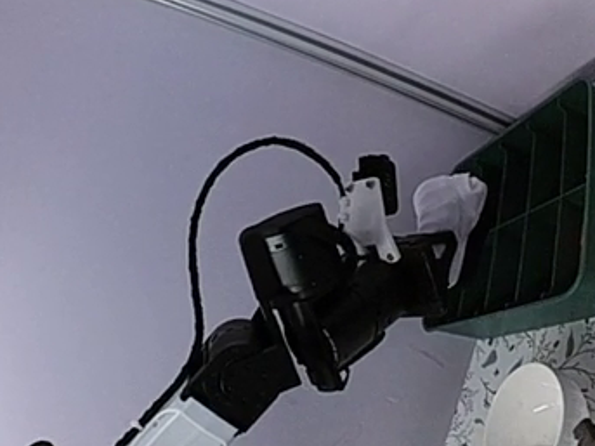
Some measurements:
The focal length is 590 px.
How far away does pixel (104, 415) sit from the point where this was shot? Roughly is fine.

71 cm

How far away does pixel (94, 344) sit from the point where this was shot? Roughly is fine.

72 cm

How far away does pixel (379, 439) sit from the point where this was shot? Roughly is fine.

78 cm

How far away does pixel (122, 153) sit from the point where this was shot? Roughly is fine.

75 cm

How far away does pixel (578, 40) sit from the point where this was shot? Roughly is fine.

59 cm

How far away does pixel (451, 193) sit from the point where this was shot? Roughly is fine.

57 cm

